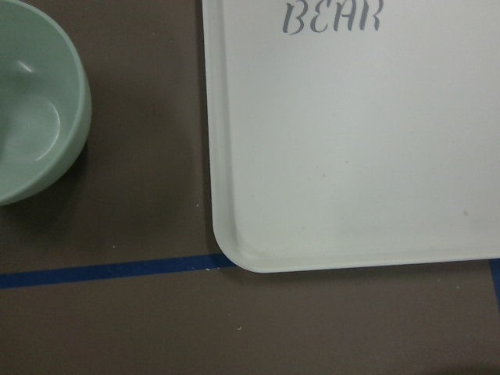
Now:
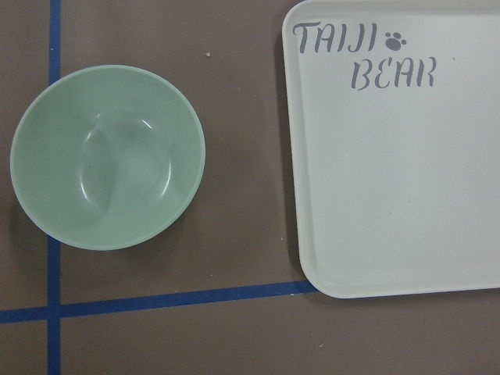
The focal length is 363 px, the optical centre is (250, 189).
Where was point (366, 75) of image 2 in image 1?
[300, 17]
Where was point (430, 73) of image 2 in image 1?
[376, 14]
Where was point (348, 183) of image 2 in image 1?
[276, 140]
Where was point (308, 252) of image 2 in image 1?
[224, 219]
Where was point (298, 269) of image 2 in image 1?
[214, 241]
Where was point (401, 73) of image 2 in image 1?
[341, 16]
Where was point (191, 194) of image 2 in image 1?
[66, 147]
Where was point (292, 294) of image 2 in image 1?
[208, 269]
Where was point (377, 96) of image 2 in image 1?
[313, 41]
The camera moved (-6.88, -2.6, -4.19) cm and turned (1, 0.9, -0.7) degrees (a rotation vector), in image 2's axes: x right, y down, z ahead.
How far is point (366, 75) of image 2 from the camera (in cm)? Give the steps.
Match in image 1: (300, 17)
Lens distortion: small
With the camera's turn undone = (300, 17) rotated by (-1, -0.9, 0.7) degrees = (296, 26)
Shift in x = 296 - 366 = -70 px
Pixels from centre = 296 - 250 = 46 px
Depth = (focal length * move right - pixels from centre * move ahead) / shift = (363 * (-6.88) - 46 * (-4.19)) / (-70) = (-2497.44 - (-192.74)) / (-70) = -2304.7 / (-70) = 32.9 cm
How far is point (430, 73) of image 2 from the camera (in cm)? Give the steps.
Match in image 1: (376, 14)
Lens distortion: small
With the camera's turn undone = (376, 14) rotated by (-1, -0.9, 0.7) degrees = (371, 24)
Shift in x = 371 - 430 = -59 px
Pixels from centre = 371 - 250 = 121 px
Depth = (focal length * move right - pixels from centre * move ahead) / shift = (363 * (-6.88) - 121 * (-4.19)) / (-59) = (-2497.44 - (-506.99)) / (-59) = -1990.45 / (-59) = 33.7 cm
